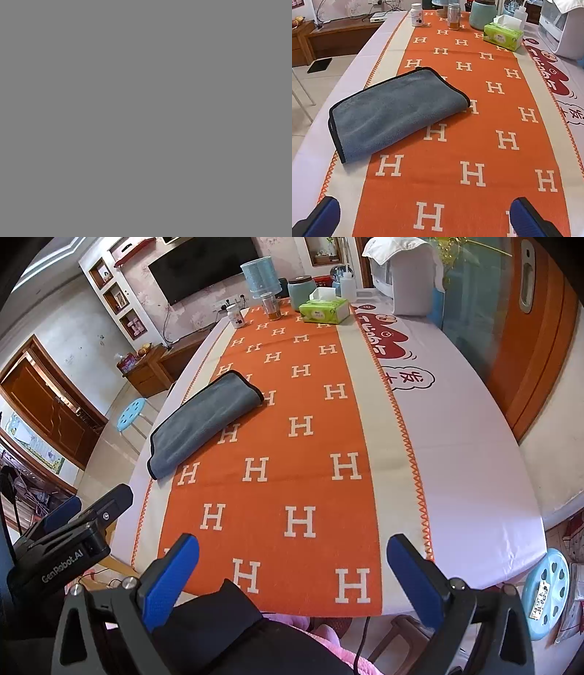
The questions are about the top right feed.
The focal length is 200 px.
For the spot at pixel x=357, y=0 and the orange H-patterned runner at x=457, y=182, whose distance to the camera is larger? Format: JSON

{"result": "spot at pixel x=357, y=0"}

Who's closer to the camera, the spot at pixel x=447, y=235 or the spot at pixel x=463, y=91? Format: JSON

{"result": "spot at pixel x=447, y=235"}

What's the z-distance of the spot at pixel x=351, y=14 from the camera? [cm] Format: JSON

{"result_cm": 211.2}

